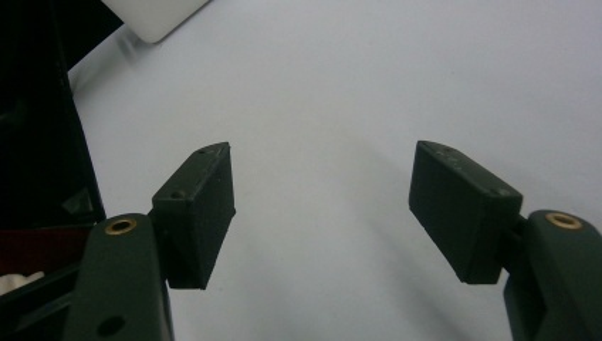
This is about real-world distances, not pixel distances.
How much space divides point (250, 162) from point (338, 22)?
0.145m

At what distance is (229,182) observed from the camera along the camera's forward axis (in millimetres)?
104

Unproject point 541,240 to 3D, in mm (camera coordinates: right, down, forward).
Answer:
(50, 15, 63)

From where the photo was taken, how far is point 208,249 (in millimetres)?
81

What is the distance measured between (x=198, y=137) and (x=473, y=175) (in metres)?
0.224

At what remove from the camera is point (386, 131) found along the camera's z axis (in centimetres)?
18.6

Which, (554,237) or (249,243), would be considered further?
(249,243)

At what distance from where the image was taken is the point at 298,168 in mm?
199

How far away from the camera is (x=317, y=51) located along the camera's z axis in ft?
0.831

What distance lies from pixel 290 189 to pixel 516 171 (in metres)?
0.119

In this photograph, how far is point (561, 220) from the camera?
0.228 feet

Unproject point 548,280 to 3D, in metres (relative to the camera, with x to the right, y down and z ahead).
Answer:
(0.046, 0.021, 0.057)

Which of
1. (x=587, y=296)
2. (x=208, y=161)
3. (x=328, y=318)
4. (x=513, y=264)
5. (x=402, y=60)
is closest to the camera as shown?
(x=587, y=296)

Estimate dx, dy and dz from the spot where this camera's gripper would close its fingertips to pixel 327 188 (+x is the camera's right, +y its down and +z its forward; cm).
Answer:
(0.7, 0.4, 7.1)

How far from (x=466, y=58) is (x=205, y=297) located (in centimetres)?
21.4

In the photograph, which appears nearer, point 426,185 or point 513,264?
point 513,264

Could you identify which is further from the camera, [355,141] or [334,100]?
[334,100]

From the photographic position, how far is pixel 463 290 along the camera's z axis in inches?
5.10

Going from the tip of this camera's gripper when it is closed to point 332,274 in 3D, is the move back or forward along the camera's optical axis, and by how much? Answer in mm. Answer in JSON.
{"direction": "forward", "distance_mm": 43}

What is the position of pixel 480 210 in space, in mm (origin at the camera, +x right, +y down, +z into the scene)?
(42, 10, 72)

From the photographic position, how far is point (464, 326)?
0.404 ft

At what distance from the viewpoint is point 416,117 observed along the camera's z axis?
0.601ft

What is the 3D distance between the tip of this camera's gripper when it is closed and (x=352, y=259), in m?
0.060

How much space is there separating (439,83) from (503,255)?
142mm

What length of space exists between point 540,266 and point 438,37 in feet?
0.621

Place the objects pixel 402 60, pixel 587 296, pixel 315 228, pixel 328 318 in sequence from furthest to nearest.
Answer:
1. pixel 402 60
2. pixel 315 228
3. pixel 328 318
4. pixel 587 296

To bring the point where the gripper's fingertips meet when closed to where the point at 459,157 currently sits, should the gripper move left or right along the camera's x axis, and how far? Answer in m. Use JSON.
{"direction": "right", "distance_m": 0.038}
